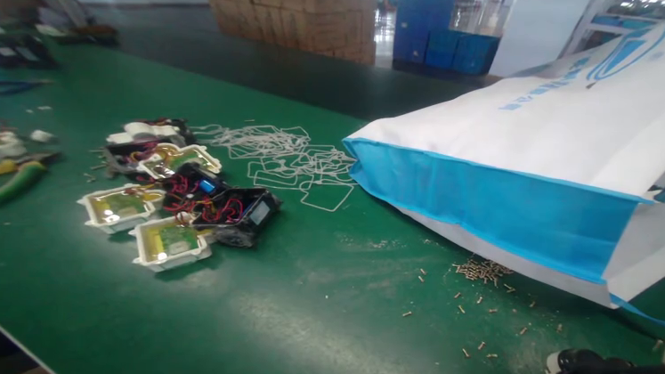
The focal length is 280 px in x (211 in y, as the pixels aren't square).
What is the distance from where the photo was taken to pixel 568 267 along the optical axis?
17.7cm

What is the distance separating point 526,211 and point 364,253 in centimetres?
20.0

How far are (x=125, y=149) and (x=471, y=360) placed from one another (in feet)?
1.92

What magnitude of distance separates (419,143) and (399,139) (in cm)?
4.1

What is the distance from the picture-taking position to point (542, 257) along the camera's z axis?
0.19m

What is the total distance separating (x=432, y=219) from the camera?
12.79 inches

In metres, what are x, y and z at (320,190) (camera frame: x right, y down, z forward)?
(-0.014, 0.008, 0.463)

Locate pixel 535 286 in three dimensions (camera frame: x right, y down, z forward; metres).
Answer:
(0.236, 0.153, 0.272)

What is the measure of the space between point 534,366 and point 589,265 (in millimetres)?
145

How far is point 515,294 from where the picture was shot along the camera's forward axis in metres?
0.27

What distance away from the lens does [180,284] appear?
1.088 ft

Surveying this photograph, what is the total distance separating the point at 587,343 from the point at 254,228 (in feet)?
1.28

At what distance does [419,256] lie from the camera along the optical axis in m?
0.33

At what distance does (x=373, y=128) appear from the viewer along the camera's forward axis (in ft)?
1.42

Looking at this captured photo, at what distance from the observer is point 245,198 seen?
15.98 inches

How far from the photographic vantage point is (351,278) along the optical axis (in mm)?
306

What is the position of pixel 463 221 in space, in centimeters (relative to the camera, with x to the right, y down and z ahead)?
(14.0, 4.7, 27.6)

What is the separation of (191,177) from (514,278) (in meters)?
0.46
